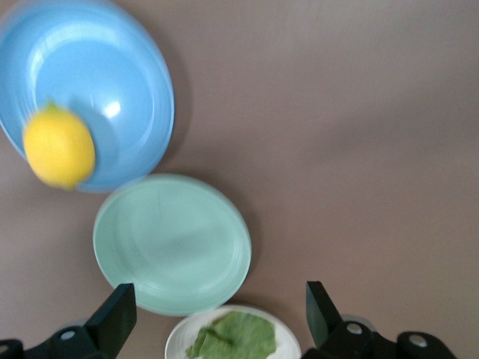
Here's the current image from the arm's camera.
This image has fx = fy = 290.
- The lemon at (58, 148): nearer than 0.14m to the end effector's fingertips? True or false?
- false
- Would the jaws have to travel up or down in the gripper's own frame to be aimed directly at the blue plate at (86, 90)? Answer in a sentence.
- For pointing at the blue plate at (86, 90), the required vertical shift in gripper coordinates is up.
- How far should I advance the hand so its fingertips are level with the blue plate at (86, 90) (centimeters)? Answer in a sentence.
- The remaining forward travel before the fingers are even with the blue plate at (86, 90) is 16.6cm.
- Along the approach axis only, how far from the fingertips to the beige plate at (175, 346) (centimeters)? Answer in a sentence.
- Depth-wise, along the approach, the beige plate at (175, 346) lies in front of the fingers by 23.1cm.
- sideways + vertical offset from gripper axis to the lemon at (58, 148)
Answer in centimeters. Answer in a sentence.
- The sideways and vertical offset from the gripper's axis to the lemon at (58, 148) is 17.3cm to the left and 7.7cm up.
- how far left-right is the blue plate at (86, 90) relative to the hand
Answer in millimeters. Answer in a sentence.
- The left/right displacement of the blue plate at (86, 90) relative to the tool tip is 155mm to the left.
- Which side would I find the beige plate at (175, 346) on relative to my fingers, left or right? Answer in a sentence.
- In the photo, the beige plate at (175, 346) is found to the left of the gripper.
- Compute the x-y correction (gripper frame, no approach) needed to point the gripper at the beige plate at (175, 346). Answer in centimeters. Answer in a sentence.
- To line the gripper up with the beige plate at (175, 346) in its own frame, it should move 8.2cm to the left and 20.9cm down.
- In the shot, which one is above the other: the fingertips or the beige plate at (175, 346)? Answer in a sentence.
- In the shot, the fingertips are above the beige plate at (175, 346).
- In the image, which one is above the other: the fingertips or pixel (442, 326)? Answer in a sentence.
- The fingertips appear above pixel (442, 326) in the image.
